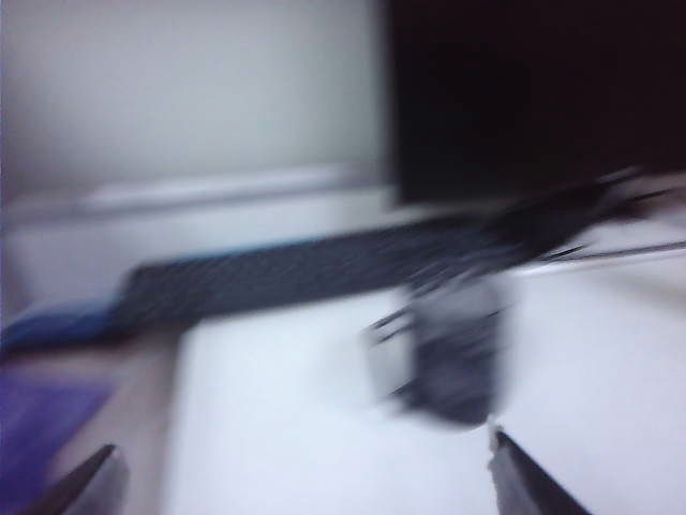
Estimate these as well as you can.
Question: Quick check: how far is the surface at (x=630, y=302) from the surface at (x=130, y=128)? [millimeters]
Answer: 569 mm

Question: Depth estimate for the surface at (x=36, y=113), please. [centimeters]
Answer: 53.2 cm

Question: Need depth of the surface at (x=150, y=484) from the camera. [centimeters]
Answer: 39.1 cm

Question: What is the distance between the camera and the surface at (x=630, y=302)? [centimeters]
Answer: 48.8 cm

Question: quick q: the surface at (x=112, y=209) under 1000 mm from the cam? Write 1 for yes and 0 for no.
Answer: 1

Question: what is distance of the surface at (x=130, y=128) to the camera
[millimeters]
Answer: 558 mm

